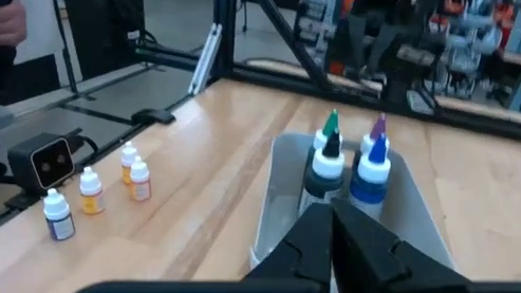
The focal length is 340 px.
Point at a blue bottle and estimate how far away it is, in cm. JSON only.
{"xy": [369, 187], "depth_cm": 30.0}
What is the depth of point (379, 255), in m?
0.068
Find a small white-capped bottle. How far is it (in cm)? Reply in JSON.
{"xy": [91, 185], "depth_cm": 32.0}
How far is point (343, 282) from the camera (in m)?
0.085
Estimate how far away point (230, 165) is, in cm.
44.2
